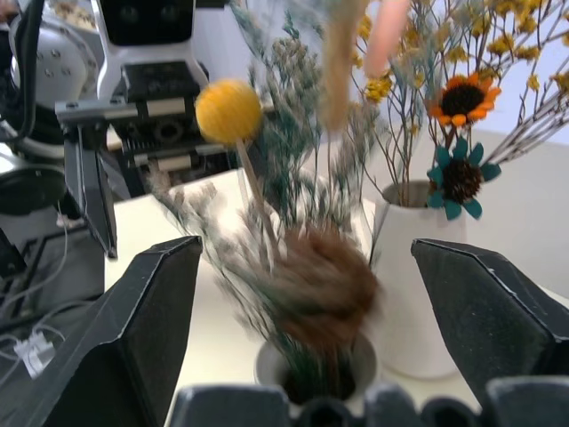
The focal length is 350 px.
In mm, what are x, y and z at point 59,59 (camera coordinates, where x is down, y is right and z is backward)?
(-103, -148, -232)

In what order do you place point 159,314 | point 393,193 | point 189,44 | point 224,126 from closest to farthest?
point 159,314
point 224,126
point 189,44
point 393,193

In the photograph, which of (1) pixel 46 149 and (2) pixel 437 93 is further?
(1) pixel 46 149

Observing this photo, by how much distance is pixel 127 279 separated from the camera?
0.070 meters

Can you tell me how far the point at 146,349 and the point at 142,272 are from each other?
0.016 meters

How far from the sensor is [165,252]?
3.16 inches

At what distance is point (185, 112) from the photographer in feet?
0.611

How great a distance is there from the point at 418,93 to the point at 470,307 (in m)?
0.145

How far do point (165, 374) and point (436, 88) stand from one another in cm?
19.1

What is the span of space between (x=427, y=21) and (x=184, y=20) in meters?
0.120

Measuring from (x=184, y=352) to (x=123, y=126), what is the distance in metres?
0.140

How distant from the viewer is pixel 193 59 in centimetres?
19.0

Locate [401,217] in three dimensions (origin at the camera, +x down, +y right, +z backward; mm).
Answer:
(3, 79, -231)

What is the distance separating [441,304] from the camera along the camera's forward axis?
90mm

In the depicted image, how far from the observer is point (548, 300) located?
0.064 m

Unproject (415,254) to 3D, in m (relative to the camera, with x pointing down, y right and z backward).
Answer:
(0.012, 0.040, -0.105)

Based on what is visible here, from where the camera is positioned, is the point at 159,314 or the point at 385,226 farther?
the point at 385,226

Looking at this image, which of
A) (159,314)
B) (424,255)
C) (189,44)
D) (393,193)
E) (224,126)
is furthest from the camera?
(393,193)

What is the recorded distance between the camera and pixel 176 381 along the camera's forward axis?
0.256 feet

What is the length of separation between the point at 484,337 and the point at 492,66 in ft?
0.568

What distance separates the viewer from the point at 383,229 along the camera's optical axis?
245 millimetres

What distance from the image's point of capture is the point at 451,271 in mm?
85
